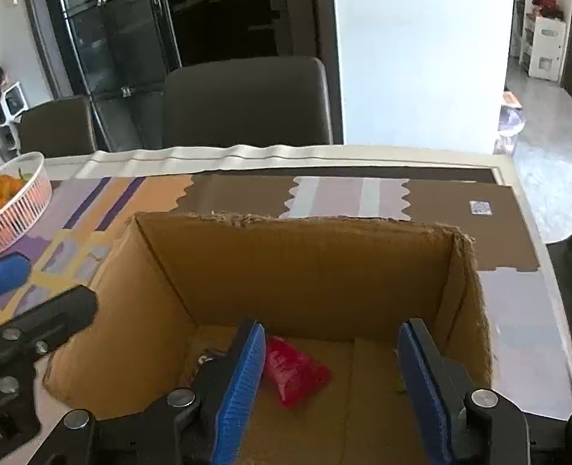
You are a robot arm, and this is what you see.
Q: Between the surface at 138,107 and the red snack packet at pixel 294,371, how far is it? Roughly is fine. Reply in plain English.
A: Just about 70 inches.
